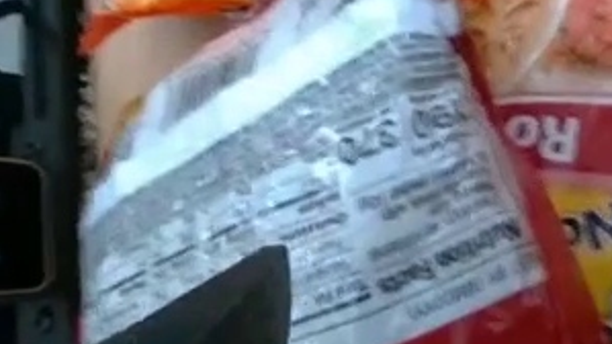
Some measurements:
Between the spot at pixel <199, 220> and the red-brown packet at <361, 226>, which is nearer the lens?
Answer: the red-brown packet at <361, 226>
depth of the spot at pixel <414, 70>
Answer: 12.4 cm
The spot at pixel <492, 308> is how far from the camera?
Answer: 11.1 cm
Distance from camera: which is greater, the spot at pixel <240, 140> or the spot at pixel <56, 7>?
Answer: the spot at pixel <56, 7>
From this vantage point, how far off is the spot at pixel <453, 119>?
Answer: 11.8 cm
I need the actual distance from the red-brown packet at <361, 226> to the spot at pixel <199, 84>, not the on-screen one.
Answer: 5.9 cm
